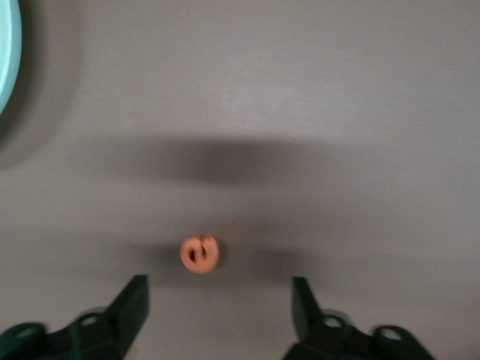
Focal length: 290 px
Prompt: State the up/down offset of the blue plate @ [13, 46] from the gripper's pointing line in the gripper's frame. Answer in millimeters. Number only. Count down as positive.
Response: -140

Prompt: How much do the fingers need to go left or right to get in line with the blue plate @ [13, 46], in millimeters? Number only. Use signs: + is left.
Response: 130

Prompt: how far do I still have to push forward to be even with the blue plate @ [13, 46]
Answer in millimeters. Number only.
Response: 32

